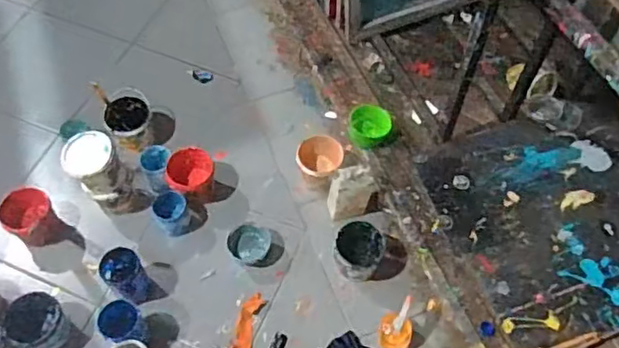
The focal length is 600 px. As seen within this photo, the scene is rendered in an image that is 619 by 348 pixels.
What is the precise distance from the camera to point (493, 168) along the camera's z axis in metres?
1.611

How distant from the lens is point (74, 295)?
5.083 feet

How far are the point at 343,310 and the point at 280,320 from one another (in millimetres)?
160

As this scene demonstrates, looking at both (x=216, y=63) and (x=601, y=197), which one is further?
(x=216, y=63)

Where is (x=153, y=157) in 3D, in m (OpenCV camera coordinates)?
(-0.437, -0.045, 1.675)

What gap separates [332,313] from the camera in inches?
59.59

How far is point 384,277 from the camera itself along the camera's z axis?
1.574 meters

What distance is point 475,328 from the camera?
4.506ft

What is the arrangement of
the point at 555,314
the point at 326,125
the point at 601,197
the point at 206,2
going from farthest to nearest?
the point at 206,2 → the point at 326,125 → the point at 601,197 → the point at 555,314

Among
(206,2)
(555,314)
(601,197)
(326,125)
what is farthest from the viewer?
(206,2)

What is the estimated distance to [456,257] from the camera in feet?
4.886

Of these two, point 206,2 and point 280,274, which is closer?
point 280,274

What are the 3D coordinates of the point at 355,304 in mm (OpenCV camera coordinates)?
(118, 336, 1542)

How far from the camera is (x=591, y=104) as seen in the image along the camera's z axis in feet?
5.707

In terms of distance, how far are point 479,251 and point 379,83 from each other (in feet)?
1.980

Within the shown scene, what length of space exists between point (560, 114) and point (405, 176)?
500 millimetres

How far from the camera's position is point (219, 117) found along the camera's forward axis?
189.3 cm

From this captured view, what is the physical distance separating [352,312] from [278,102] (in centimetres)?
69.3

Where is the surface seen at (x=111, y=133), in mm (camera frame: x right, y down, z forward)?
(-546, -111, 1654)

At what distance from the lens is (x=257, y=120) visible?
185.5 centimetres

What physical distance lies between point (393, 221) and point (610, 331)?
576 mm

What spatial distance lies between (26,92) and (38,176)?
1.259 feet
